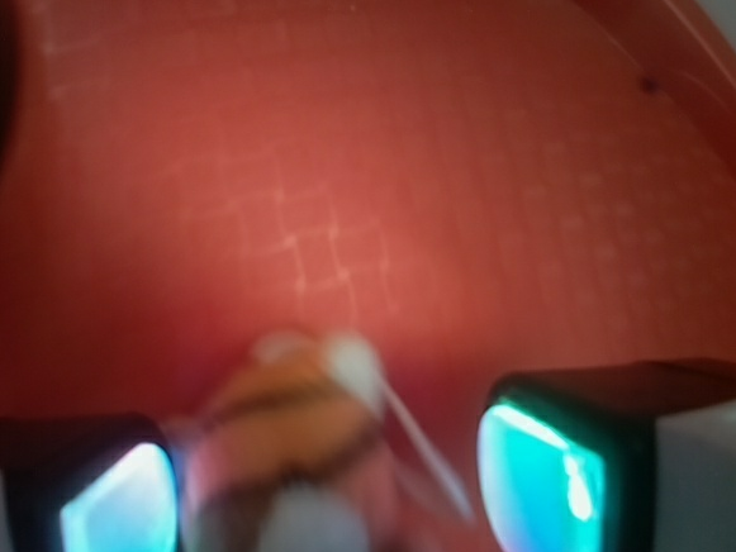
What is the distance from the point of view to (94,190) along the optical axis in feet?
0.23

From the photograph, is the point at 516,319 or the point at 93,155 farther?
the point at 516,319

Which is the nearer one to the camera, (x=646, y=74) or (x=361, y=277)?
(x=361, y=277)

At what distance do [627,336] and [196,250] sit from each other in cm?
10.5

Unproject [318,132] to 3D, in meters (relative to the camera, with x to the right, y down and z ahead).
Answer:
(-0.010, -0.029, 0.084)

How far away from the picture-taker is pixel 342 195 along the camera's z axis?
0.09 meters

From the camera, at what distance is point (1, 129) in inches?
2.57

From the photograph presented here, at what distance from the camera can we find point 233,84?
79 mm

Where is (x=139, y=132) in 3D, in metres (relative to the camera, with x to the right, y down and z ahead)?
(-0.042, -0.027, 0.074)

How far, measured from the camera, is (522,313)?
3.85 inches

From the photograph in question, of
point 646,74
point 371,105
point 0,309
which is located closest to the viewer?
point 0,309

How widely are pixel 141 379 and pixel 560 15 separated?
0.13m

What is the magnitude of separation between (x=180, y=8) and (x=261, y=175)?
0.04 metres

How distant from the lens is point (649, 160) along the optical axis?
0.361ft

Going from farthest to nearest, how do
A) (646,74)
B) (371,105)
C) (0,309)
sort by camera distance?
1. (646,74)
2. (371,105)
3. (0,309)

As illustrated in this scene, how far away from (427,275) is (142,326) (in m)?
0.06

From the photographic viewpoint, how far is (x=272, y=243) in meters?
0.08

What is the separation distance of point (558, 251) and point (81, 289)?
102 mm

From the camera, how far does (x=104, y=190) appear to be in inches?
2.82

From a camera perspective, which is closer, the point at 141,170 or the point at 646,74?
the point at 141,170

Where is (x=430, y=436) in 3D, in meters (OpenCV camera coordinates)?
(0.013, 0.034, 0.088)

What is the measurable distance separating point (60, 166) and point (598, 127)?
0.12 metres

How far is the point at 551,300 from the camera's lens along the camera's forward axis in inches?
3.95
